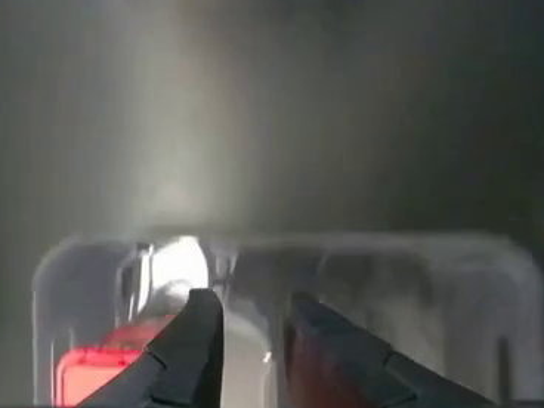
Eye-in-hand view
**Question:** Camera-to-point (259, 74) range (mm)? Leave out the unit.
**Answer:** 274

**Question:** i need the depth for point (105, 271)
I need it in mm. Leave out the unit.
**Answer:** 265

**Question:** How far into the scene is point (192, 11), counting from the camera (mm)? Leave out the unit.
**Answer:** 273

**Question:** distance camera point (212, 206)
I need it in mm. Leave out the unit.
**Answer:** 269

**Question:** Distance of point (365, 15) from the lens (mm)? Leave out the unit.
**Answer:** 275

